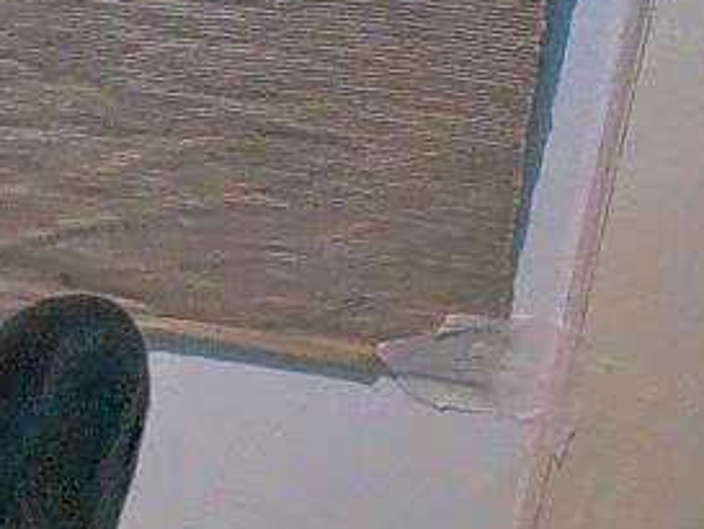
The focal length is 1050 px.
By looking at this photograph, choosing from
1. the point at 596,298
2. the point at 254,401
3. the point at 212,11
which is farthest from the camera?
the point at 254,401

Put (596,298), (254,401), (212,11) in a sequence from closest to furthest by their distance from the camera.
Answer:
(212,11)
(596,298)
(254,401)

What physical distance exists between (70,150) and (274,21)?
0.076 m

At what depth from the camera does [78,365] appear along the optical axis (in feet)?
0.288

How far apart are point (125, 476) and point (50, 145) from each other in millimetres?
219

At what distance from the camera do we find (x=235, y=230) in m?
0.313

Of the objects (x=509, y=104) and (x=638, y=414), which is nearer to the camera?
(x=509, y=104)

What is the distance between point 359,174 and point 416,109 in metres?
0.027

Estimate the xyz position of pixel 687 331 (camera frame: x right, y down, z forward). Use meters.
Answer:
(0.103, 0.021, 0.315)

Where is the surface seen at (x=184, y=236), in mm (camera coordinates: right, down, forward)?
(-50, -8, 317)

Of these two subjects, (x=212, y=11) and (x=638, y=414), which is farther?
(x=638, y=414)

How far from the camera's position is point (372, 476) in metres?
0.391

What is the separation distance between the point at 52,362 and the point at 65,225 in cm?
24.3

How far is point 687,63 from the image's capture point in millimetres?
259

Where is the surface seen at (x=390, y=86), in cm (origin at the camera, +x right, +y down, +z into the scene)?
(1.0, -4.6, 27.2)

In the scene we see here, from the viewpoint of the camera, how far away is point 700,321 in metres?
0.312

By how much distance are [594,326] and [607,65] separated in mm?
84

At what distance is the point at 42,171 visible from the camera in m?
0.306

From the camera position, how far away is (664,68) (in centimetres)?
26.1

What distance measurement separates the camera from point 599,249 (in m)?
0.299

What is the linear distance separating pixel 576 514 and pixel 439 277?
0.122 m

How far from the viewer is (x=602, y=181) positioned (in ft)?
0.948
